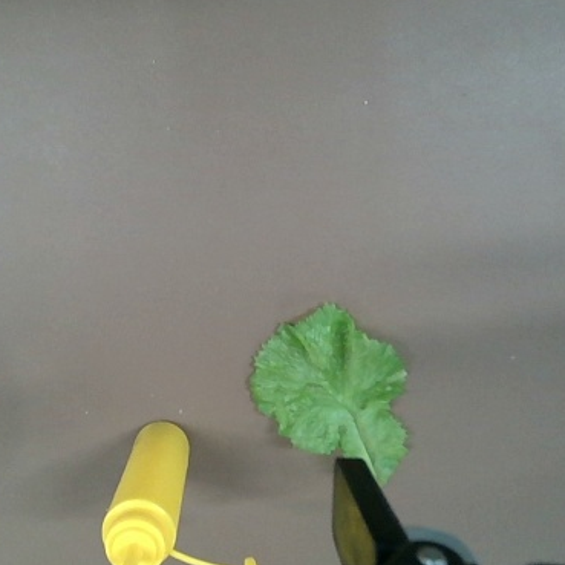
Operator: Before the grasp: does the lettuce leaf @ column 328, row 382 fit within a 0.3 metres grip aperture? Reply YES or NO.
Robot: YES
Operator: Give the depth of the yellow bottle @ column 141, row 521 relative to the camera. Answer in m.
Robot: approximately 0.365 metres
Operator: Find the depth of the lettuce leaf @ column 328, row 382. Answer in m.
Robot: approximately 0.489 metres
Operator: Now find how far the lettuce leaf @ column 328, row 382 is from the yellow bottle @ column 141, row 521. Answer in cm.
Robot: approximately 19.7 centimetres
